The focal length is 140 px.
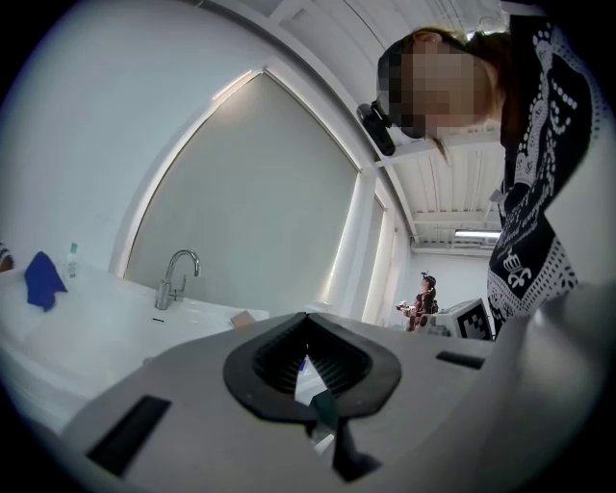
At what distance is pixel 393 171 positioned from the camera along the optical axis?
1.719m

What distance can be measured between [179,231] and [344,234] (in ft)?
4.797

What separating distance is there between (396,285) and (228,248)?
3.014 m

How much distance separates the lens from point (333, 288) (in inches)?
57.47

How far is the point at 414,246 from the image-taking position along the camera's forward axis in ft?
11.279

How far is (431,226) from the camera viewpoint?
9.011 feet

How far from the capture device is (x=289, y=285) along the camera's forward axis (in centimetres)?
110.4

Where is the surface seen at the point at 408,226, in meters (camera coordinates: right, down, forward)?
(2.441, -0.425, 3.001)

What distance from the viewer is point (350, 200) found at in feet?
5.407

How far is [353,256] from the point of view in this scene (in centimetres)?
145.7

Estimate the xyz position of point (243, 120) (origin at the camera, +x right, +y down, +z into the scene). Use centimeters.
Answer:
(-41.3, -84.0, 76.4)

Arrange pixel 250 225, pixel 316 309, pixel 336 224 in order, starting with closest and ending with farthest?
pixel 316 309, pixel 250 225, pixel 336 224

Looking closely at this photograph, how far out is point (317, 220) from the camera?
127.5cm

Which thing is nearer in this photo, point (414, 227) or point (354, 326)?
point (354, 326)

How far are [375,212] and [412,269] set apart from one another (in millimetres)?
2478

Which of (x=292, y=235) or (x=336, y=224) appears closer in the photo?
(x=292, y=235)

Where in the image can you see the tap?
[164,295]

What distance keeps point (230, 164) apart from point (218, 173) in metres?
0.097
